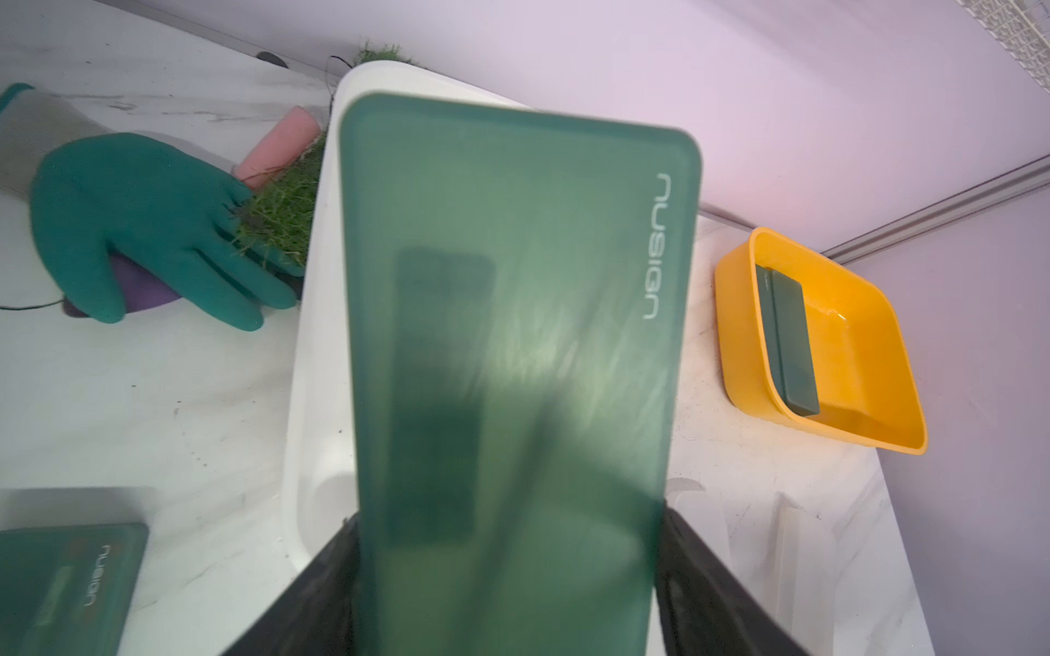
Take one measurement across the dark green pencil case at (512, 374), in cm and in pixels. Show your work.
Real size ≈ 6.6 cm
Opposite edges: (352, 374), (678, 374)
Size in pixels = 678 - 352 = 326 px
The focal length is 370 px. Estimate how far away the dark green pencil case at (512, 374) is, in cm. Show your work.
Depth = focal length · real size / size in pixels = 370 · 6.6 / 326 = 7.5 cm
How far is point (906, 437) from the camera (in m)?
0.542
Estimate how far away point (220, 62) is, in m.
0.334
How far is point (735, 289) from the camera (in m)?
0.487
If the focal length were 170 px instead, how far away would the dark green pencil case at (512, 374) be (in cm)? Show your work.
Depth = focal length · real size / size in pixels = 170 · 6.6 / 326 = 3.4 cm
